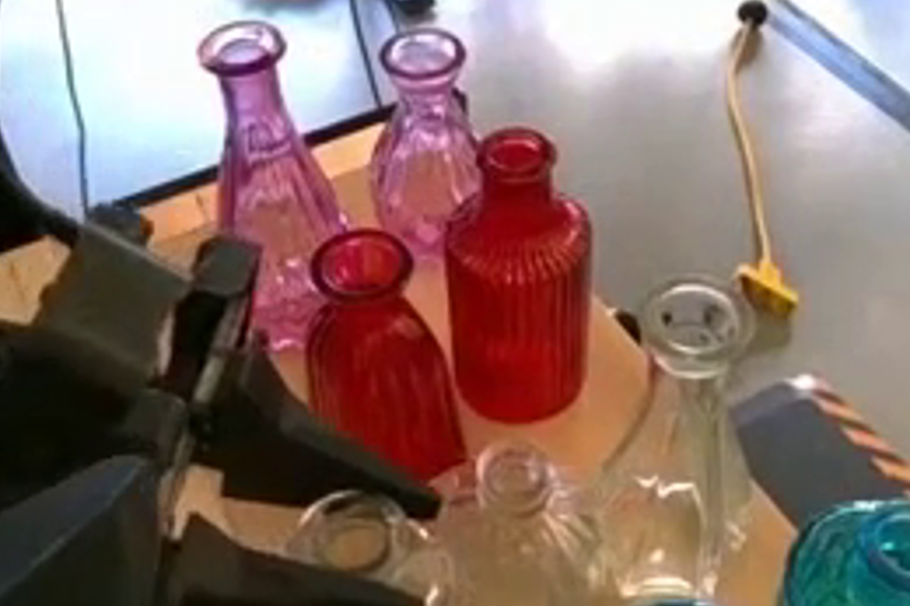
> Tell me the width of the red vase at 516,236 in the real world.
5.5 cm
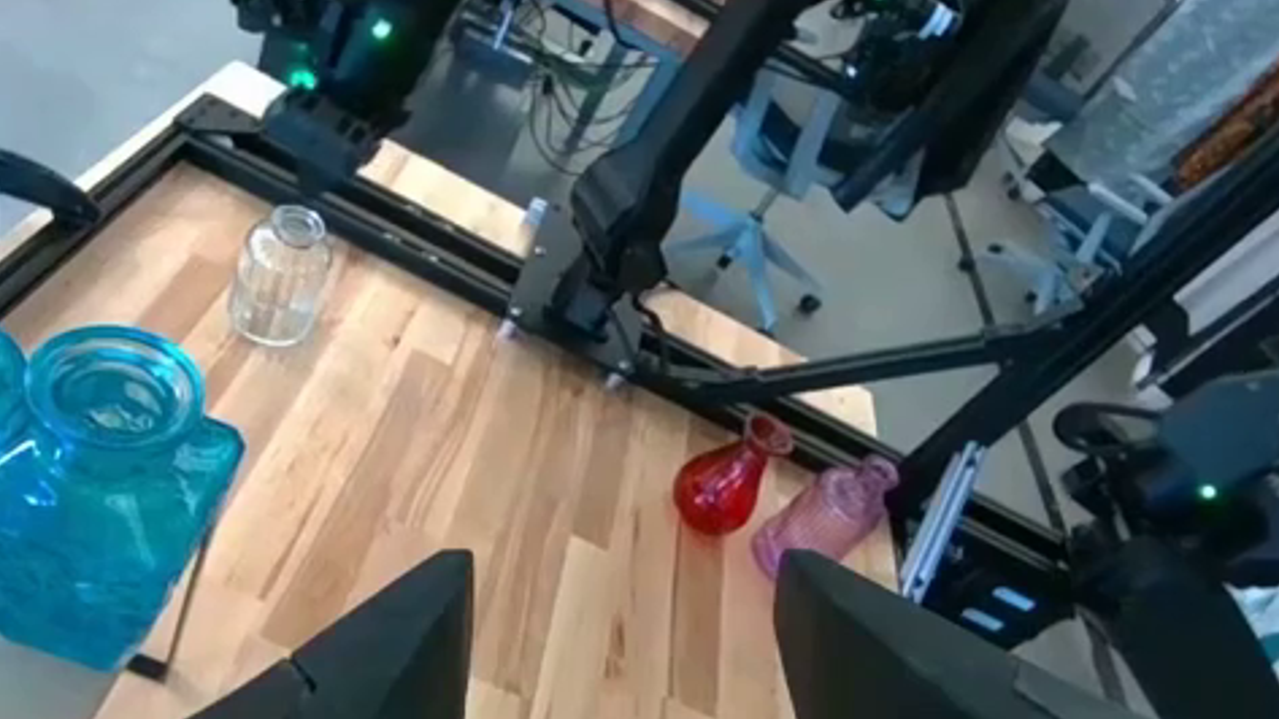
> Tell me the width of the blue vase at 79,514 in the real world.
5.7 cm
